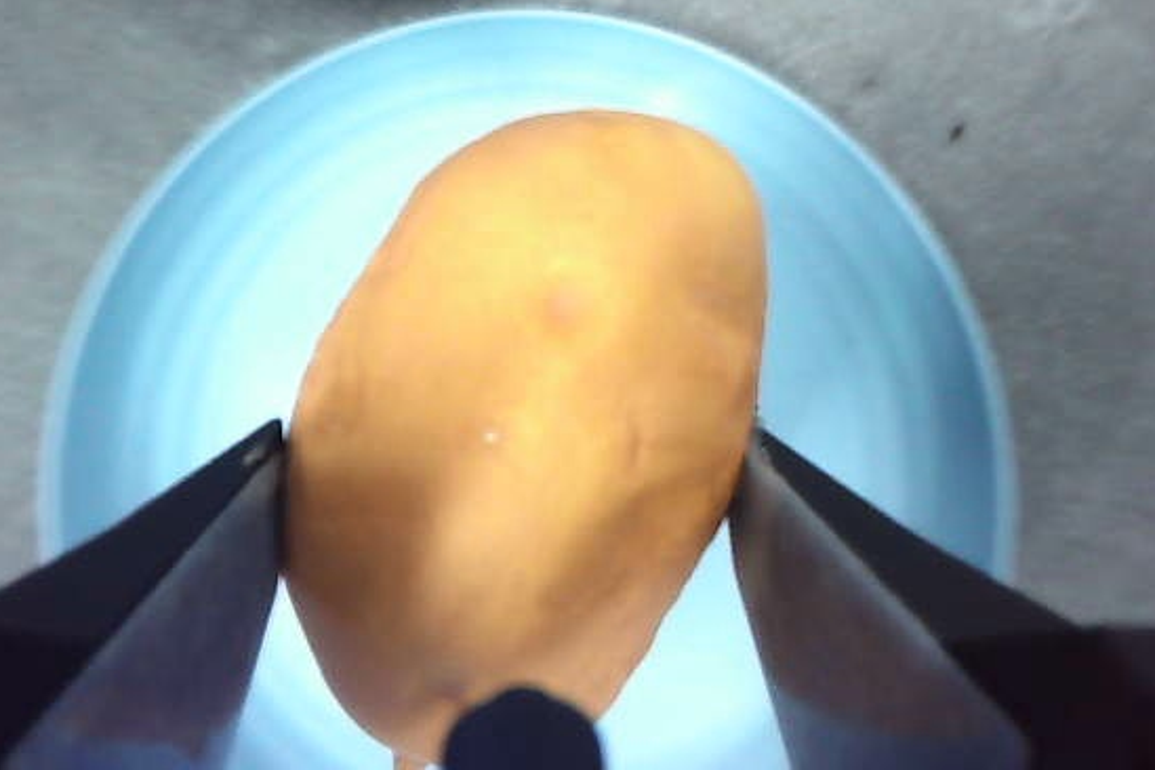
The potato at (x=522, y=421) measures 2.1 in across.
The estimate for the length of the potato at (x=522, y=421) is 3.3 in.
